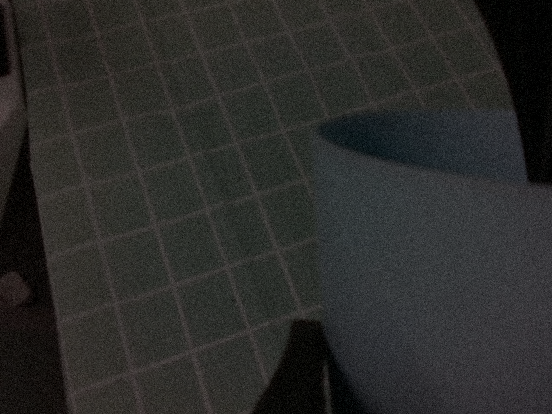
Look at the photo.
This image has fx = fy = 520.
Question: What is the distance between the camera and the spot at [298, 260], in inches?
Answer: 13.9 in

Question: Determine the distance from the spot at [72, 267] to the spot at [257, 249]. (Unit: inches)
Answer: 4.9 in

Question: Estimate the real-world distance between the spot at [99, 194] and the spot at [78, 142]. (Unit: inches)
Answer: 1.9 in

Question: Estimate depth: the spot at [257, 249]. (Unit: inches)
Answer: 14.0 in

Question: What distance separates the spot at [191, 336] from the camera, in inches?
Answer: 13.0 in

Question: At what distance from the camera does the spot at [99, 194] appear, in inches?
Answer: 14.6 in

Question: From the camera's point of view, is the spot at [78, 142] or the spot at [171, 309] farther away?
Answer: the spot at [78, 142]

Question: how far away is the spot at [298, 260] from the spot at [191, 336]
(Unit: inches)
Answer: 3.4 in

